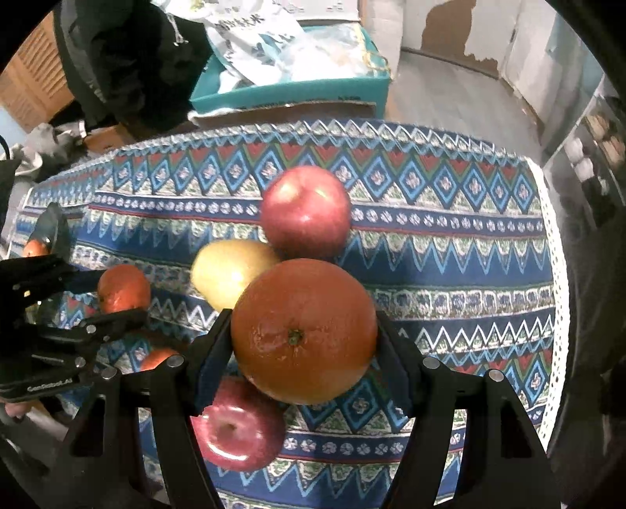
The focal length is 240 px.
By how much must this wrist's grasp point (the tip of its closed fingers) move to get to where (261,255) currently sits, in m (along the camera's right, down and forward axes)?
(-0.029, -0.035, 0.035)

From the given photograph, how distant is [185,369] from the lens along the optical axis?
0.069 metres

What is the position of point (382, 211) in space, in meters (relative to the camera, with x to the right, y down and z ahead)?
(0.074, -0.039, 0.215)

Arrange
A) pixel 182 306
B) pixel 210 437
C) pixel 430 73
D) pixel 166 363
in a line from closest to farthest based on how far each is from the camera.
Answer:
pixel 166 363
pixel 210 437
pixel 182 306
pixel 430 73

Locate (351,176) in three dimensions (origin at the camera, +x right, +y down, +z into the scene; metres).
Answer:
(0.047, -0.075, 0.225)

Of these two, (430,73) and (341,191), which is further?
(430,73)

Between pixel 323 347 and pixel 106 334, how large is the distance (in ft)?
0.451

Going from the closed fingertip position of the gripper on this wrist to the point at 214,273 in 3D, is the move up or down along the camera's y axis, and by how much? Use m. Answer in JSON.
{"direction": "up", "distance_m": 0.023}

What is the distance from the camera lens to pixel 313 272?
0.097m

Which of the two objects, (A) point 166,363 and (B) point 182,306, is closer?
(A) point 166,363

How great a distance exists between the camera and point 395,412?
154 mm

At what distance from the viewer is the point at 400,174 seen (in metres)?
0.218

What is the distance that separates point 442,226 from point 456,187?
0.049 m

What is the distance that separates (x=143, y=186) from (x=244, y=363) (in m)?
0.270

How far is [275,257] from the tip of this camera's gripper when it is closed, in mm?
58

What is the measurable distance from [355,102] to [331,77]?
2.43 inches

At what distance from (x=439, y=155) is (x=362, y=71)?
225mm

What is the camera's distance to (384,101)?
34.5 cm

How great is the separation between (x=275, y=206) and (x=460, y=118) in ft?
3.319

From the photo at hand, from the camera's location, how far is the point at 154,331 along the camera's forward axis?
7.81 inches

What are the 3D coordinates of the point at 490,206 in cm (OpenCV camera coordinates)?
(19.7, -4.9, 19.4)

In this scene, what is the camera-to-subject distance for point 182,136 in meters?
0.252

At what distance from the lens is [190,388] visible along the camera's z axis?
2.50 inches

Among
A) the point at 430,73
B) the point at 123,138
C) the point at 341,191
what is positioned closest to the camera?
the point at 341,191

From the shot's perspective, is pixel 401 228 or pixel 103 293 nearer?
pixel 103 293

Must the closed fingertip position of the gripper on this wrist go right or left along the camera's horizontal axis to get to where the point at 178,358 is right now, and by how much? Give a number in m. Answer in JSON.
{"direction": "left", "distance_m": 0.046}

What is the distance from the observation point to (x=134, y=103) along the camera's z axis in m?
0.397
